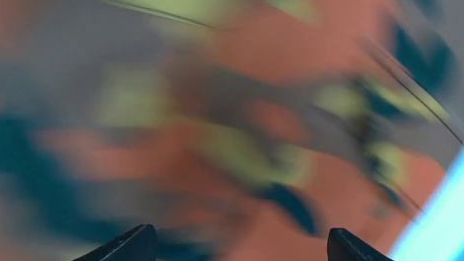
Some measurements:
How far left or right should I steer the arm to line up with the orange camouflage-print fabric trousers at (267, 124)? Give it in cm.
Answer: Right by 1.1 cm.
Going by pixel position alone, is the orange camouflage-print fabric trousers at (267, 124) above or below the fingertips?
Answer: Above.
